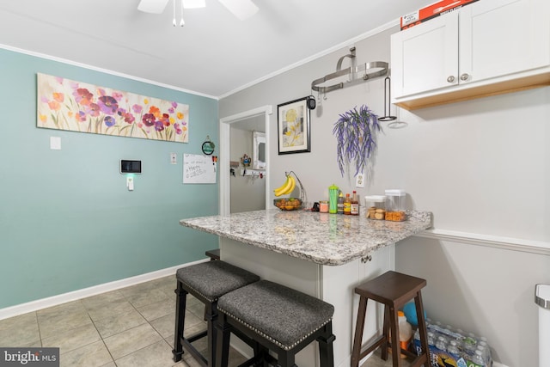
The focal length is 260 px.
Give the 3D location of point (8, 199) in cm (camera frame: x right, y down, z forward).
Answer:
(-236, 14, 228)

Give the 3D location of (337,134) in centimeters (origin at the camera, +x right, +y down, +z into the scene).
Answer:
(56, -44, 232)

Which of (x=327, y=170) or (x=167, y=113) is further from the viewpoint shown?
(x=167, y=113)

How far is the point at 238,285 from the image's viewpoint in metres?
1.44

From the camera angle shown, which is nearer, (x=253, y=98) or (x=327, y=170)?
(x=327, y=170)

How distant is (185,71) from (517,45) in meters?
2.75

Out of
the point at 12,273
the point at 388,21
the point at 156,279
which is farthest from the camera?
the point at 156,279

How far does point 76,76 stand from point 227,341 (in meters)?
2.87

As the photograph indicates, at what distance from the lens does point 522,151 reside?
1485mm

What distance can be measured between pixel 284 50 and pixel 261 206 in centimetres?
292

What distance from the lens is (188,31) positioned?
205cm

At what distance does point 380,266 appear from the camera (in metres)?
1.81

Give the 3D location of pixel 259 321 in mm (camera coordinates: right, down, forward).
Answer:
(-62, 568, 1064)

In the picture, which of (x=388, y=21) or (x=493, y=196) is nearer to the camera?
(x=493, y=196)

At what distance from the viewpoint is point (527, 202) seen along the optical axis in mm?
1477

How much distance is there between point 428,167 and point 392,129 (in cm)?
39

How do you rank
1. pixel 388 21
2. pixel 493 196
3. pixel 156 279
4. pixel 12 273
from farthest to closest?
pixel 156 279 > pixel 12 273 > pixel 388 21 > pixel 493 196

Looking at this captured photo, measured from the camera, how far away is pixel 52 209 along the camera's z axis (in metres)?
2.49

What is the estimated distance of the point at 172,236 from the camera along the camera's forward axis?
10.8ft

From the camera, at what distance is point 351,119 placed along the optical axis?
218cm

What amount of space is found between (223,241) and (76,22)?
198 centimetres

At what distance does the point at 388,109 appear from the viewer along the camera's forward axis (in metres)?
1.99

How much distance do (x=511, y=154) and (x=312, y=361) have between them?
1.65 m
